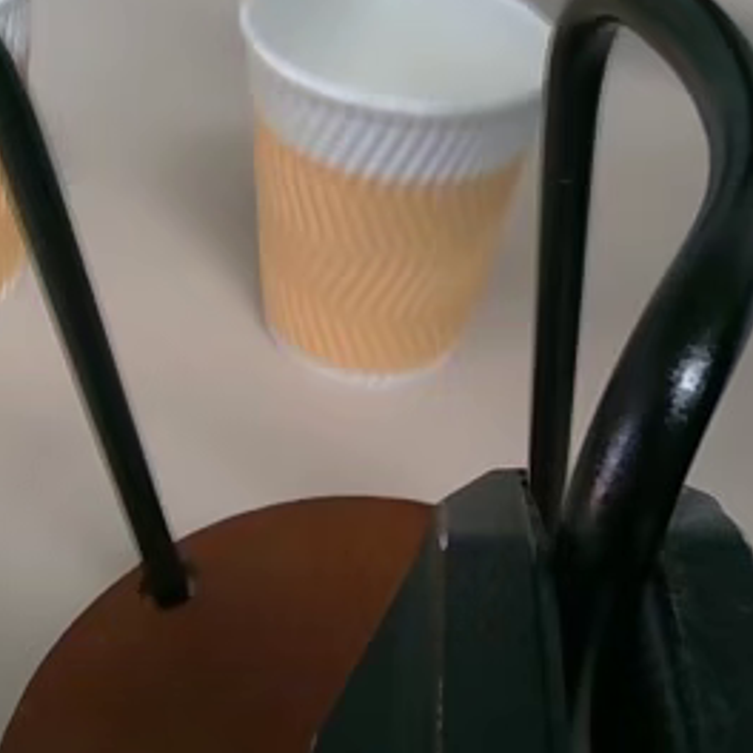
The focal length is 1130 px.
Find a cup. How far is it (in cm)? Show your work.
Position in the image: (395, 64)
Edge pixels: (258, 168), (520, 168)
Span in pixels = 520 − 258 = 262 px
Real span ≈ 5.9 cm
Distance = focal length × real span / span in pixels = 1130 × 5.9 / 262 = 25.4 cm
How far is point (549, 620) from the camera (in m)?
0.07
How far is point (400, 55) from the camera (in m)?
0.28
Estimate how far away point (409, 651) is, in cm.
7.0
